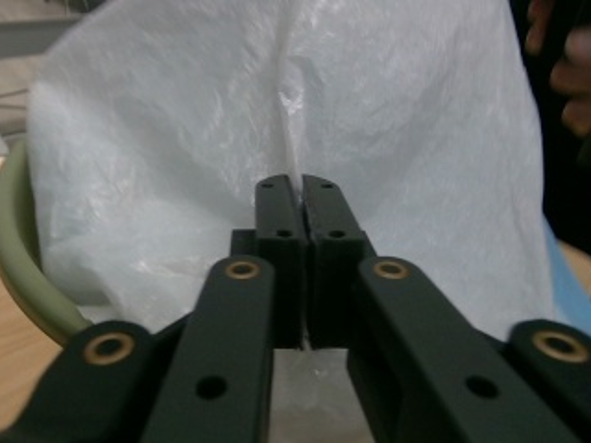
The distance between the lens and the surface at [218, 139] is 5.8 in.
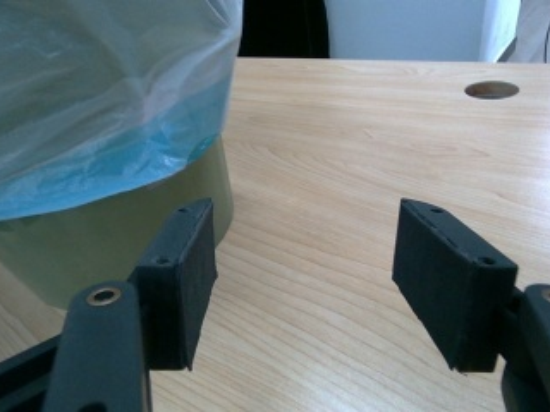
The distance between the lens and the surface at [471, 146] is 12.0 in.
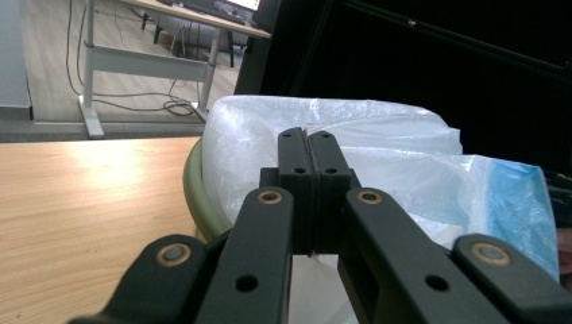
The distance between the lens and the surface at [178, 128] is 76.2 in.
